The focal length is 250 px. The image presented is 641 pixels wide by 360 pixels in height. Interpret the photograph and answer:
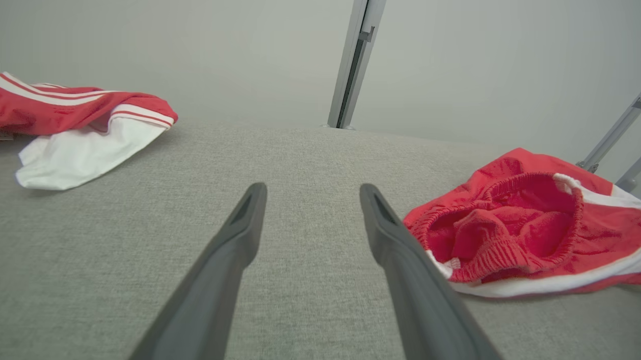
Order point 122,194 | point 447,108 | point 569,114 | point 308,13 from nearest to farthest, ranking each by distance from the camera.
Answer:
1. point 122,194
2. point 308,13
3. point 447,108
4. point 569,114

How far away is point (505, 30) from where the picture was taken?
629 millimetres

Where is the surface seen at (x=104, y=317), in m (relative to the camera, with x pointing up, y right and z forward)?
(-0.078, -0.122, 0.138)

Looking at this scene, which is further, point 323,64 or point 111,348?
point 323,64

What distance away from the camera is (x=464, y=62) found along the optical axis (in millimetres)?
668

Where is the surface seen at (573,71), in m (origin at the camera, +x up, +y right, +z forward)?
(0.338, 0.789, 0.729)

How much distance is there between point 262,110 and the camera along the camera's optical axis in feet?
2.189

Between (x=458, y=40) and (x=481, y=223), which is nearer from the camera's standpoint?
(x=481, y=223)

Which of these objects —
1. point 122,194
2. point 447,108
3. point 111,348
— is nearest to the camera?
point 111,348

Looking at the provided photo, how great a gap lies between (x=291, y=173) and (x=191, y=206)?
0.103m

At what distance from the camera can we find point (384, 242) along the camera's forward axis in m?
0.078

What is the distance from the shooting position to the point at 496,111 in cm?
77.6

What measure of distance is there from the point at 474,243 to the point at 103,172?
1.051ft

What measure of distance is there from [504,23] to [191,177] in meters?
0.821

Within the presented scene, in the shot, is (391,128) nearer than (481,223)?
No

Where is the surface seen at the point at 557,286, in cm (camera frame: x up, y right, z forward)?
(-8.3, 18.5, 18.8)

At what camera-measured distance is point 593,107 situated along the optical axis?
0.824 metres

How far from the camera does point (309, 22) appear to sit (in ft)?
1.828

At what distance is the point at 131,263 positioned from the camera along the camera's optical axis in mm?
164

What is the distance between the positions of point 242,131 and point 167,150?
0.096 meters

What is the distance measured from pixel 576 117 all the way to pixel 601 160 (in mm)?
387

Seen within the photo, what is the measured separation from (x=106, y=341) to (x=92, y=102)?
0.242 m

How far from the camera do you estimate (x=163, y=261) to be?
169 millimetres
